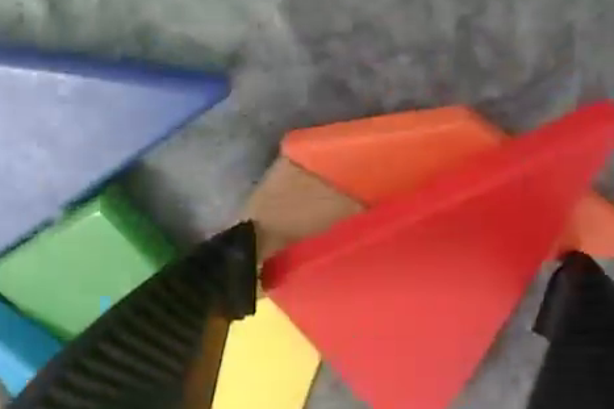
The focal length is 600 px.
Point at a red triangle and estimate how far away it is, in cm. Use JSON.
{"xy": [447, 267], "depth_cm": 11.2}
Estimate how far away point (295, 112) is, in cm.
11.5
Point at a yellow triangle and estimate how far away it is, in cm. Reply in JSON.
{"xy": [258, 384], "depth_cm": 14.0}
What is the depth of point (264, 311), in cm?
13.1
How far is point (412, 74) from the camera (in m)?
0.11
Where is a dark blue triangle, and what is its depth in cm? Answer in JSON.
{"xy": [53, 129], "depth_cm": 11.0}
